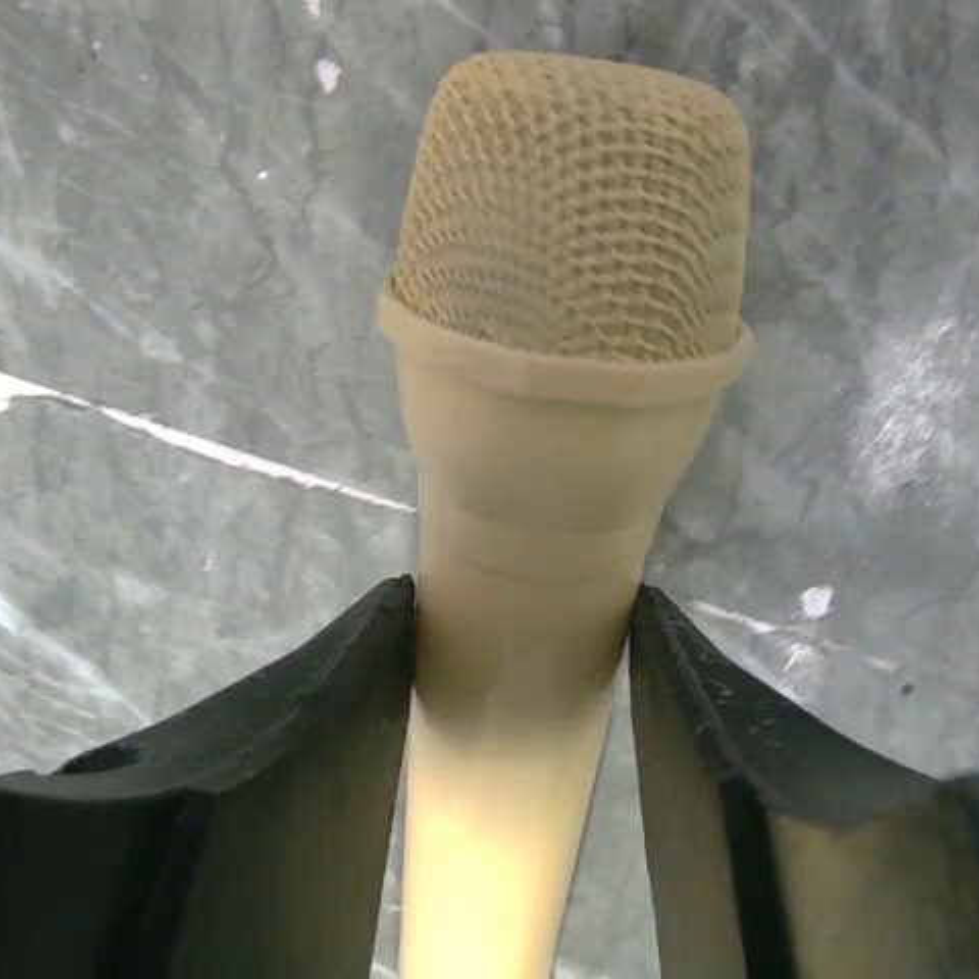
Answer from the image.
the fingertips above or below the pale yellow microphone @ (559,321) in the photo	Below.
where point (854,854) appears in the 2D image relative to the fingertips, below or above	Below.
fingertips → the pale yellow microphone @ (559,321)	2.3 inches.
